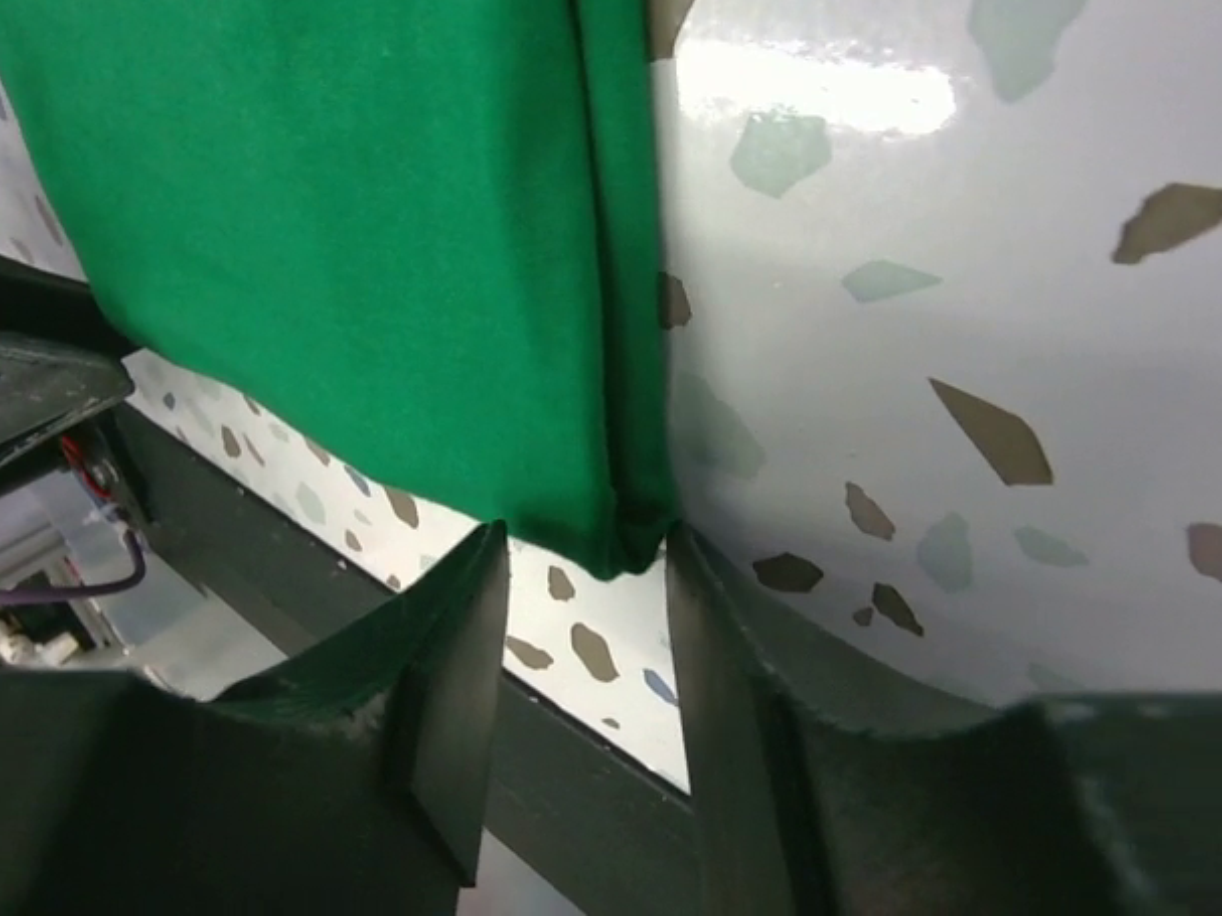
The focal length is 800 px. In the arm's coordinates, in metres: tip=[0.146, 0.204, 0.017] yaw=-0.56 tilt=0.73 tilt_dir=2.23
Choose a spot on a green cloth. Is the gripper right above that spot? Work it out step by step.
Green cloth: at (347, 180)
Going straight down, the gripper lands at: (587, 539)
Error right in the picture ≈ -0.057 m
Error up in the picture ≈ 0.057 m
Picture right, in the arm's axes = (cos(yaw), sin(yaw)) = (cos(-0.56), sin(-0.56)) = (0.847, -0.531)
Picture up, in the arm's axes = (-sin(yaw), cos(yaw)) = (0.531, 0.847)
Move = error right × picture right + error up × picture up = -0.057 × (0.847, -0.531) + 0.057 × (0.531, 0.847) = (-0.018, 0.079) m
Goal = tip + move = (0.146, 0.204) + (-0.018, 0.079) = (0.128, 0.283) m
Distance to move = √((-0.018)² + 0.079²) = 0.081 m
Lined up (within 0.02 m)? 0.081 ≥ 0.02, so no
